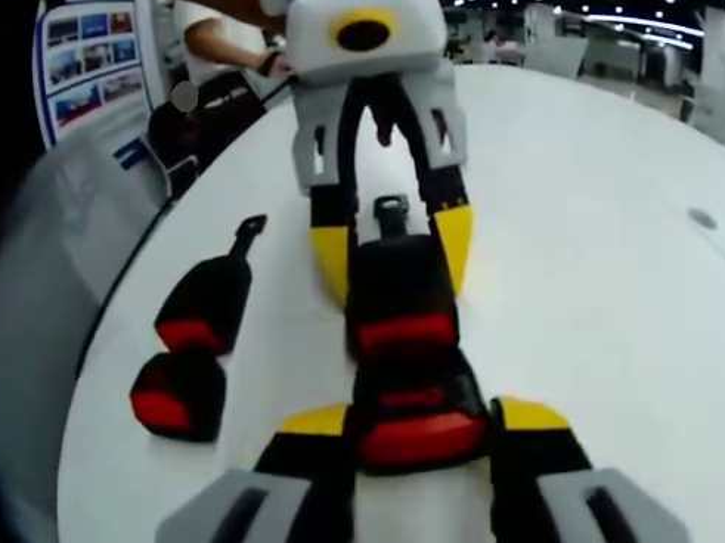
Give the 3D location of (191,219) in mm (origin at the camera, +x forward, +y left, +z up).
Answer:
(333, 210, 61)

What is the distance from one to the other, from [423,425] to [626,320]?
131mm

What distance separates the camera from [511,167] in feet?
0.93

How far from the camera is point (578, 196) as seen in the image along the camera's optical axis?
0.22 meters

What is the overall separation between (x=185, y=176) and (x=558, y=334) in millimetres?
1889

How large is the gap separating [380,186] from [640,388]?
264 mm

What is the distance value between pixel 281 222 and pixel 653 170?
0.45 m

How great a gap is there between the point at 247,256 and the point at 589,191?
311 millimetres

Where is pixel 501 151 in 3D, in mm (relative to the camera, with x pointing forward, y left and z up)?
(321, -160, 144)

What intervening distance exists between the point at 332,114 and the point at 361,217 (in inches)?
4.34

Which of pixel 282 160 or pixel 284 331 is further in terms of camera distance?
pixel 282 160

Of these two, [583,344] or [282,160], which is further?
[282,160]

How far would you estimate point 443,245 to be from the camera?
0.508 ft

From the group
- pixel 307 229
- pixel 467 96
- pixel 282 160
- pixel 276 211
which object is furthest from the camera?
pixel 467 96

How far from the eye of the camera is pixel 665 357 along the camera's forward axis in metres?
0.10

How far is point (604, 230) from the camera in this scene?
0.18 meters

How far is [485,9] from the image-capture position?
3.95 m

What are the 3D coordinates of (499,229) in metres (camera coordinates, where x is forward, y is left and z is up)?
(0.207, -0.098, 0.031)

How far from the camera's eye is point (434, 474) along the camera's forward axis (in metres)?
0.10

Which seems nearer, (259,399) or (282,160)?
(259,399)

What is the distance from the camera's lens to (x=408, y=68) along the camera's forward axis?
0.13m

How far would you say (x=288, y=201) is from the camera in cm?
30.2

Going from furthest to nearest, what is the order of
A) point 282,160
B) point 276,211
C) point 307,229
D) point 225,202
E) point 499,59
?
point 499,59
point 282,160
point 225,202
point 276,211
point 307,229
